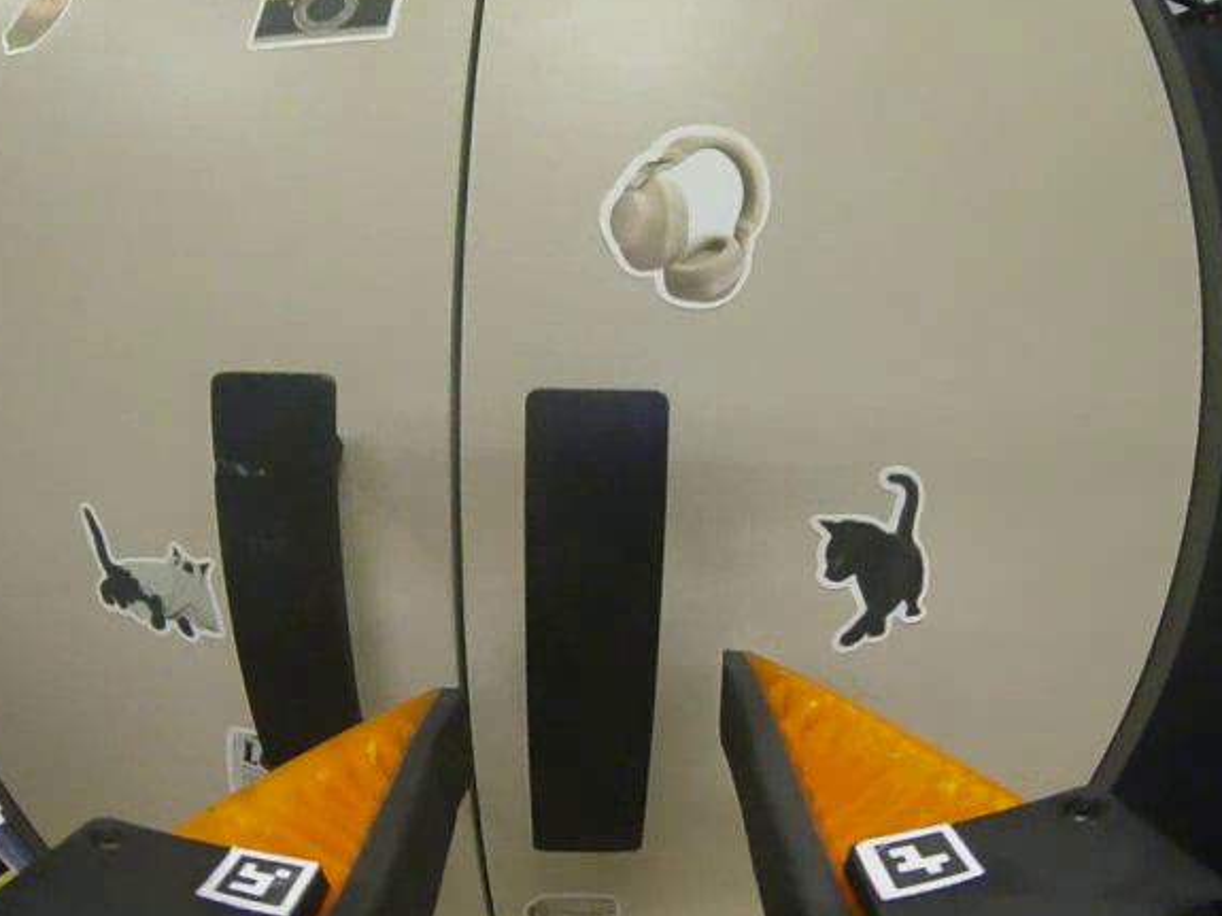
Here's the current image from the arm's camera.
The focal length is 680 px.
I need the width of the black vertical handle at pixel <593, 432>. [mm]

I'd say 31mm.

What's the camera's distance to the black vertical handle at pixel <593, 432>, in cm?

14.8cm from the camera.

